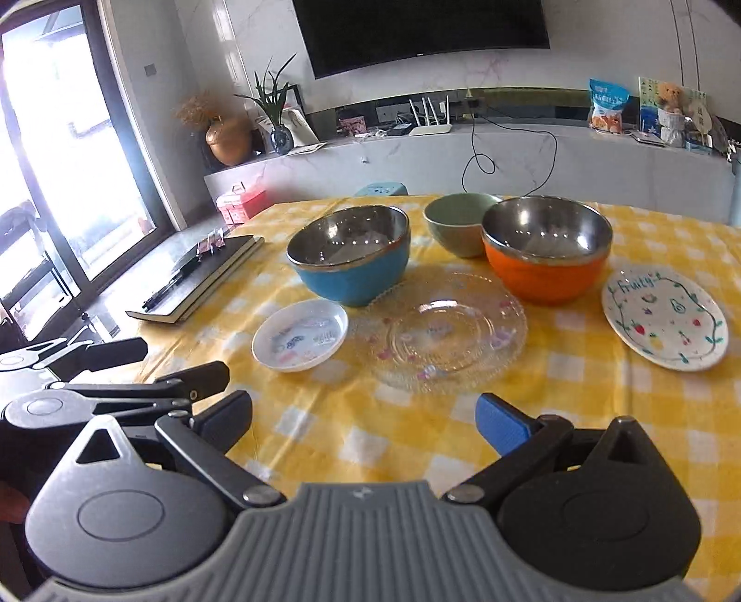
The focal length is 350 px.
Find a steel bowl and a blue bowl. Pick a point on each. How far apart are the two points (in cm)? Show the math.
Steel bowl: pixel (549, 247), depth ≈ 29.4 cm
Blue bowl: pixel (376, 235), depth ≈ 36.0 cm
Offset in the image plane ≈ 16.4 cm
Depth offset = 36.0 − 29.4 = 6.6 cm
Straight-line distance = √(offset in the image plane² + depth offset²) = √(16.4² + 6.6²) = 17.7 cm
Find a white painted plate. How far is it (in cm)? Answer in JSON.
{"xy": [662, 314], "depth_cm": 22.8}
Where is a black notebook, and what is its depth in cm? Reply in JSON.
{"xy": [214, 268], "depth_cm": 46.2}
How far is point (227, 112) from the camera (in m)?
1.93
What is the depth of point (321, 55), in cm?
139.8
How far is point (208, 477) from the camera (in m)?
0.06
